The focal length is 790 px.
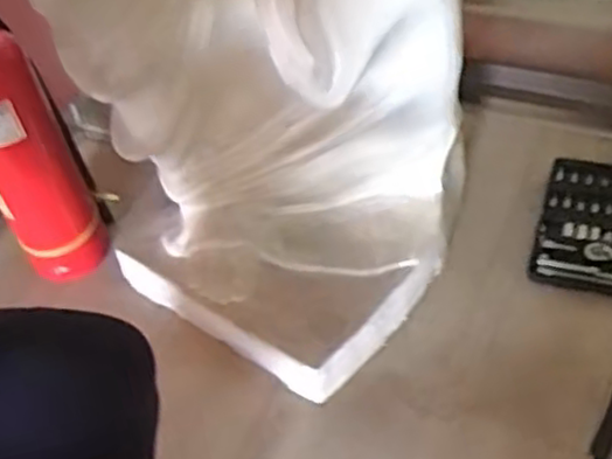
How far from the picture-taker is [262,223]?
1.097 meters

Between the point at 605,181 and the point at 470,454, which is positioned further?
the point at 605,181

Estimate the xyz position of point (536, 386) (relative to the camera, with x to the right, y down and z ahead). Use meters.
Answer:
(0.286, 0.194, 0.982)

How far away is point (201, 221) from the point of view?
109.3cm

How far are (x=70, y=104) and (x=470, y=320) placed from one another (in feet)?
2.513

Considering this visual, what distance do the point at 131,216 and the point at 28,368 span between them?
0.739 meters

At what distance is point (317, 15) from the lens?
767 millimetres

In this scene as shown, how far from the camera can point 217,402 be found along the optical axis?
1.048 metres

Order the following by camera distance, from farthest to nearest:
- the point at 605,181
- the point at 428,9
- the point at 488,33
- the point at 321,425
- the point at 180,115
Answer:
the point at 488,33 → the point at 605,181 → the point at 321,425 → the point at 180,115 → the point at 428,9

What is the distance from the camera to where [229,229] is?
1.088 metres

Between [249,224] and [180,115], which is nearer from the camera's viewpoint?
[180,115]

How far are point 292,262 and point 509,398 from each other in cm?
33.2

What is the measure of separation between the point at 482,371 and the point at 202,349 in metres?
0.383

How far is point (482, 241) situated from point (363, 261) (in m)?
0.198

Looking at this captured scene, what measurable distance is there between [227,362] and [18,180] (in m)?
0.386

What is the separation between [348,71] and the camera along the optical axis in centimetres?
81.5

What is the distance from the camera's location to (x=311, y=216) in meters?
1.104

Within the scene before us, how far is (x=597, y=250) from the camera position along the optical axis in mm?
1119

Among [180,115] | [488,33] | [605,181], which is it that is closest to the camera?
[180,115]

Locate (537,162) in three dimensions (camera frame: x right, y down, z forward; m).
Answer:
(0.359, -0.102, 1.247)

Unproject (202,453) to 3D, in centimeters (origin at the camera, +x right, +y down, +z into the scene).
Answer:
(-13.3, 28.9, 100.5)

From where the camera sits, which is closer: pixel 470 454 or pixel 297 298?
pixel 470 454

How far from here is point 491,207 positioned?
1.193 m
